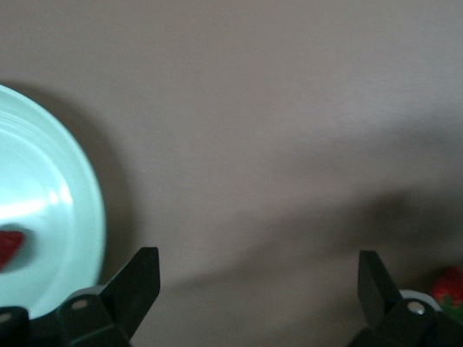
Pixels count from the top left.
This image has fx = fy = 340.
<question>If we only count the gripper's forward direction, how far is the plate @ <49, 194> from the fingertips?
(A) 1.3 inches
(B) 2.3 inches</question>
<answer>(B)</answer>
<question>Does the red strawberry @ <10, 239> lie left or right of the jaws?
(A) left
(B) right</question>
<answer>(A)</answer>
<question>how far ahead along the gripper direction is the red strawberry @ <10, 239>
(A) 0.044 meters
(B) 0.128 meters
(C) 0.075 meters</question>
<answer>(A)</answer>
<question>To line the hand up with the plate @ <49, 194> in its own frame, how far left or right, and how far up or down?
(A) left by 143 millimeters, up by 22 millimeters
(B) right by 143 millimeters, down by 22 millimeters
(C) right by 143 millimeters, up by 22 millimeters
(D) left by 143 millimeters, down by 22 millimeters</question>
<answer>(A)</answer>
